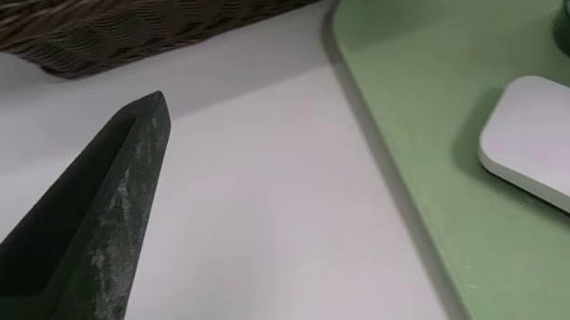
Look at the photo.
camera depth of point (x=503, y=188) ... 31.7cm.
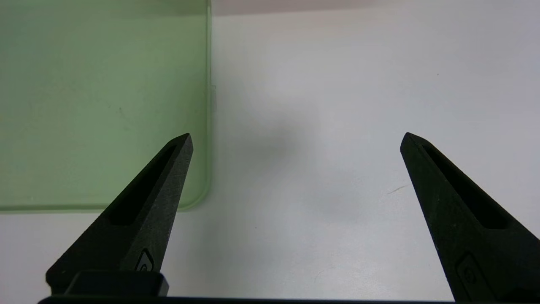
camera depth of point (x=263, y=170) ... 30.0cm.
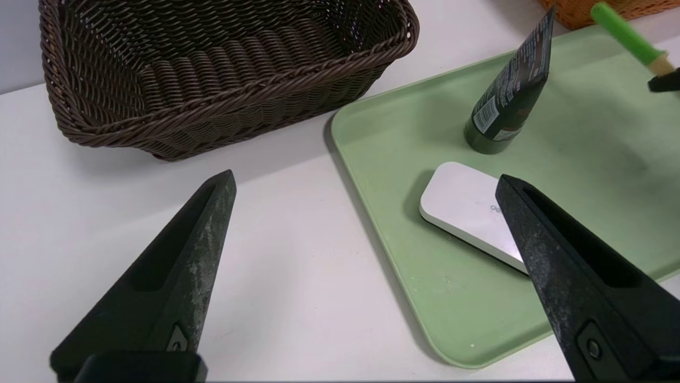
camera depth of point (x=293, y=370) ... 27.3cm.
